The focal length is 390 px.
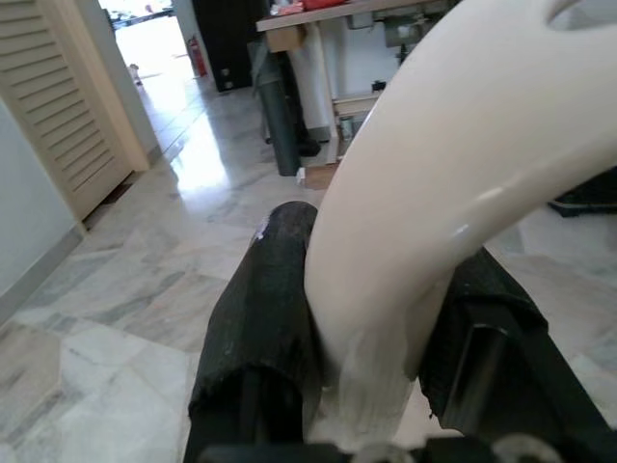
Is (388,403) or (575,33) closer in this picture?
(575,33)

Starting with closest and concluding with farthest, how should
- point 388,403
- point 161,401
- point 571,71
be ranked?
1. point 571,71
2. point 388,403
3. point 161,401

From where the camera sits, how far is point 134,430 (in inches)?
37.66

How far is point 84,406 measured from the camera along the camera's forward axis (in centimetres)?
103.8

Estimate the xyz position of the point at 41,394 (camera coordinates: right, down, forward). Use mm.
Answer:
(-752, 470, 1098)

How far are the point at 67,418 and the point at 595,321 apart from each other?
1.36 meters

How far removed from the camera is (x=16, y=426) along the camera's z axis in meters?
1.03

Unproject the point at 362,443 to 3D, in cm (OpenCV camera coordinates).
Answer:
(1.2, 4.7, 8.6)

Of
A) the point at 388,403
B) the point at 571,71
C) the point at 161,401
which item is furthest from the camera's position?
the point at 161,401

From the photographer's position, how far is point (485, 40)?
59 mm

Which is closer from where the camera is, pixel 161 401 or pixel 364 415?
pixel 364 415

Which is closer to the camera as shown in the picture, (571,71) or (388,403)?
(571,71)

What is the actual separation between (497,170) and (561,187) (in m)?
0.01

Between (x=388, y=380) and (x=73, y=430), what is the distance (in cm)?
120.4

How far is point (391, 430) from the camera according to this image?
0.09 meters

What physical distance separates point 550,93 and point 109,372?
1.30m

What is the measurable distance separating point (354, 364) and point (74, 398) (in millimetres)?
1271

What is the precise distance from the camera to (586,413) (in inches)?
2.64

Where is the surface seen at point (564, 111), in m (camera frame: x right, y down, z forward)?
(0.035, -0.016, 0.054)

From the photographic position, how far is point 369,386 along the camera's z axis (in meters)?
0.07

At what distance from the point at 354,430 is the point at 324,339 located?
3.1cm

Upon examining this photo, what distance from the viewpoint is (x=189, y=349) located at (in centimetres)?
113.2

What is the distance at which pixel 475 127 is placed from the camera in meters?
0.06
